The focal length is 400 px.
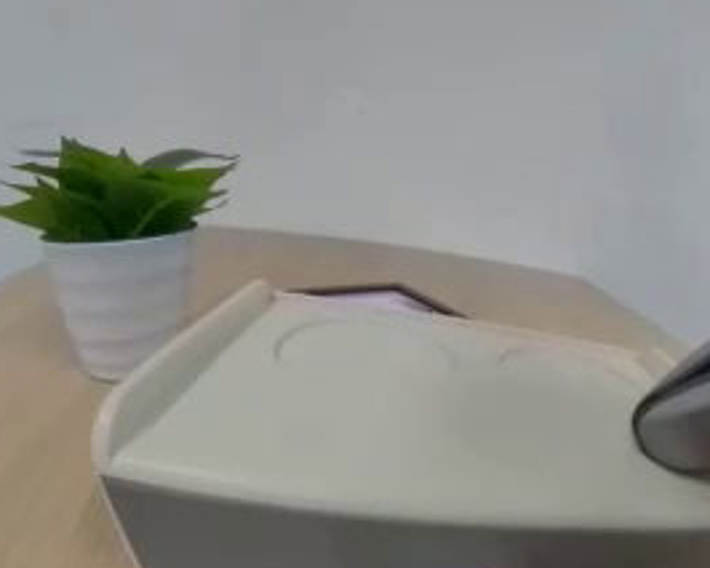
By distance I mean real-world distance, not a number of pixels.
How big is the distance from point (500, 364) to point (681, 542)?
0.109 metres

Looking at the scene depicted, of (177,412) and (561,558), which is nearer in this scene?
(561,558)

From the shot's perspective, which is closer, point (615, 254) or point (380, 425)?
point (380, 425)

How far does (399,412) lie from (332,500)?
44 millimetres

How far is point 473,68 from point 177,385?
82.7 cm

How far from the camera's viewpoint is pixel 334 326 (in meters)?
0.195

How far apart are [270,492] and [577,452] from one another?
3.96 inches

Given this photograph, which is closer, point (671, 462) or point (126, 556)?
point (671, 462)

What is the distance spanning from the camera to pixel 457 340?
0.192 m

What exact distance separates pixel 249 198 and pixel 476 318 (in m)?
0.560

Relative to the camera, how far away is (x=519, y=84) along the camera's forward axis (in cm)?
76.8

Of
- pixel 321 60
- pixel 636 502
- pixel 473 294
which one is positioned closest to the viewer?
pixel 636 502

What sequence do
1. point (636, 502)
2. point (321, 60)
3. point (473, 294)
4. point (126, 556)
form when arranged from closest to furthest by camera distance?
point (636, 502) → point (126, 556) → point (473, 294) → point (321, 60)

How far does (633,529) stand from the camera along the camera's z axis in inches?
3.28

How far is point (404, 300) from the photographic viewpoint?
47.0 centimetres

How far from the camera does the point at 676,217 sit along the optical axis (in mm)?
806

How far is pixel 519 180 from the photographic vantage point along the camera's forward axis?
2.670ft

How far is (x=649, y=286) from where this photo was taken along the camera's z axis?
85.4cm

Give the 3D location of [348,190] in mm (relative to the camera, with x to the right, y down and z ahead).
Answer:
(-16, -184, 839)

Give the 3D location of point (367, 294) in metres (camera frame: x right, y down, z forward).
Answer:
(0.013, 0.012, 0.473)

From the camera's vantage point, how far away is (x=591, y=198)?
2.668ft

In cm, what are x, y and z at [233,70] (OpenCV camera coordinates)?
(-23.8, -40.5, 79.0)

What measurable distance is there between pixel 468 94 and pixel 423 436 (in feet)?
2.649
